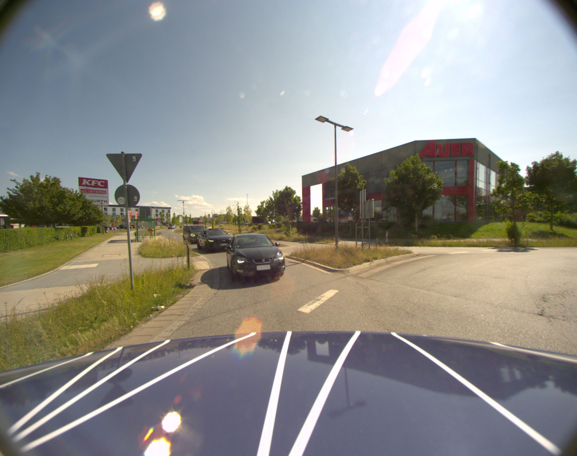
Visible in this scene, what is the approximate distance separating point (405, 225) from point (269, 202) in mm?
23892

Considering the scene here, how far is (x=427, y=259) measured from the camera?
32.2 feet

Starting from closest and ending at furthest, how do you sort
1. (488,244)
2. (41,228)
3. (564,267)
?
1. (564,267)
2. (488,244)
3. (41,228)

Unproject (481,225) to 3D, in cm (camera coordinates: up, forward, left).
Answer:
(48, 2247, -2126)

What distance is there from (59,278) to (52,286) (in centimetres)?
116

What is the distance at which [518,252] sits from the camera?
37.9ft

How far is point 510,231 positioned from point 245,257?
746 inches

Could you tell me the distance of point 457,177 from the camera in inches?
1022

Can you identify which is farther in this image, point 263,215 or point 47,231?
point 263,215

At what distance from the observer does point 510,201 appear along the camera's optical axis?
1446 centimetres

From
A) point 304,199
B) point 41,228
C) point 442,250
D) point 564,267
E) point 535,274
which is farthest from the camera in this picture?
point 304,199

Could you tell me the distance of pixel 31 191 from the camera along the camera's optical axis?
18728mm

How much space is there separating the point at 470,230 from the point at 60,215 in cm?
4192

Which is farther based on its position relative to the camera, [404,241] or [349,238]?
[349,238]

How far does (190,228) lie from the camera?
22235mm

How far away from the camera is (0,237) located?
39.0 feet

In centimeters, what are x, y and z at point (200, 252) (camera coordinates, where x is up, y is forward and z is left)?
(-171, 1567, 689)

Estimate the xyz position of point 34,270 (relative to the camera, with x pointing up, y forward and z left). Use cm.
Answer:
(-168, 840, 1057)

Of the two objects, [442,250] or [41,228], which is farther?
[41,228]

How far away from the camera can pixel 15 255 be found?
39.1ft

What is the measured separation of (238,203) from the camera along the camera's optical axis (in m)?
38.1

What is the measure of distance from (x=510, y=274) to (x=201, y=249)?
705 inches

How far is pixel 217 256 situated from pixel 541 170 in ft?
105
